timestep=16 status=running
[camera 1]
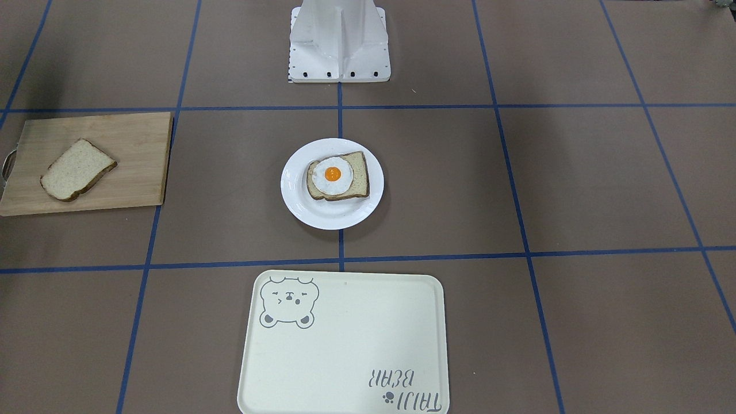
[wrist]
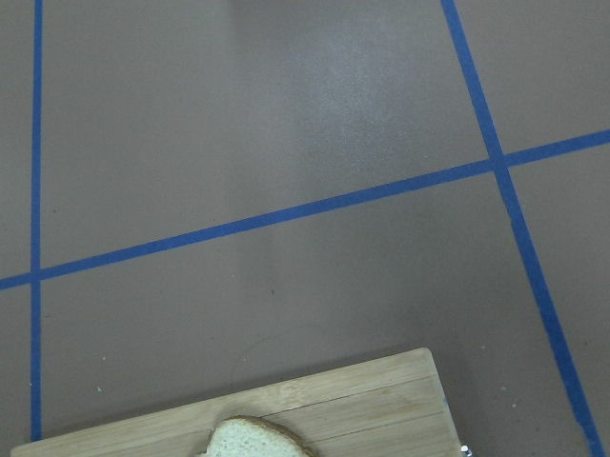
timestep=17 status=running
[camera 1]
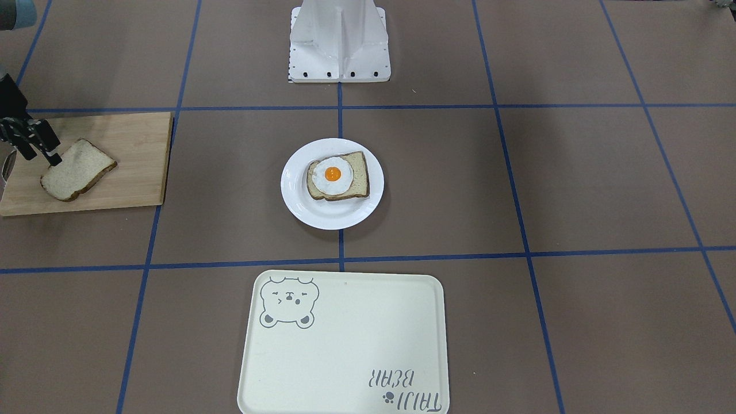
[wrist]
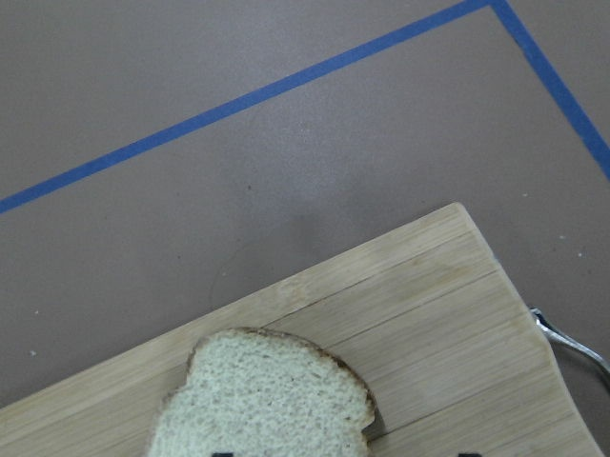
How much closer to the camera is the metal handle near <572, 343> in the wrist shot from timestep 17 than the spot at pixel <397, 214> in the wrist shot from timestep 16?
5.0 inches.
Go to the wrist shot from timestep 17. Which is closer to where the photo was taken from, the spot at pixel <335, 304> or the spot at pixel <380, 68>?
The spot at pixel <335, 304>.
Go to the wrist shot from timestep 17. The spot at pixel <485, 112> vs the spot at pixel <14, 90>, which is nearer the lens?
The spot at pixel <485, 112>.
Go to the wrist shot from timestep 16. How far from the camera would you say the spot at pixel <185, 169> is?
15.3 inches.
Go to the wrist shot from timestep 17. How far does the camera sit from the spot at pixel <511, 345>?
8.0 inches.
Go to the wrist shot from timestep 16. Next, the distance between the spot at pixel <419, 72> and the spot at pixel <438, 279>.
6.7 inches.
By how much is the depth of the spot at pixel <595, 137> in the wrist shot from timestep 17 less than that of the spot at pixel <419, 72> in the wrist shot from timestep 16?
4.6 inches.
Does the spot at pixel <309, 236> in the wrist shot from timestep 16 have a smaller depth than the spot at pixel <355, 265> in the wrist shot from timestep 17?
No.
